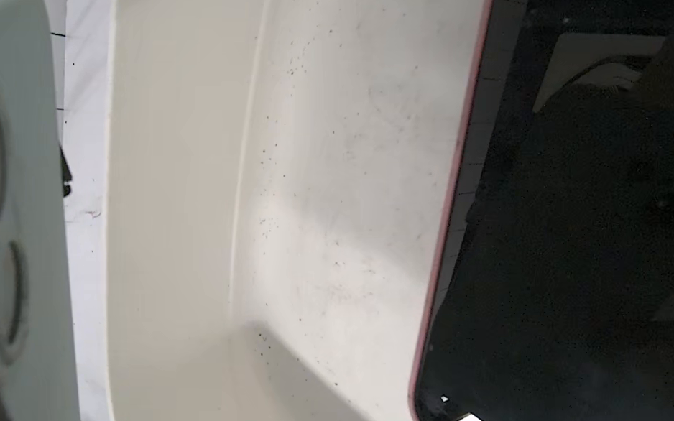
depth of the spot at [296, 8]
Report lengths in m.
That's 0.233 m.
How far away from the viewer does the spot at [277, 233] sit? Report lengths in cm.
I'd say 24.5 cm.
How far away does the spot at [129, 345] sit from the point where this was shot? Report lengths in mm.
It's roughly 228 mm from the lens.
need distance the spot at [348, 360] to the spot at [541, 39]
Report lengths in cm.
They're about 12.9 cm apart.
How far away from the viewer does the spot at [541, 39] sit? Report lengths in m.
It's roughly 0.133 m from the lens.
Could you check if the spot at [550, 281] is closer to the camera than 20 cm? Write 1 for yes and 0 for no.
1
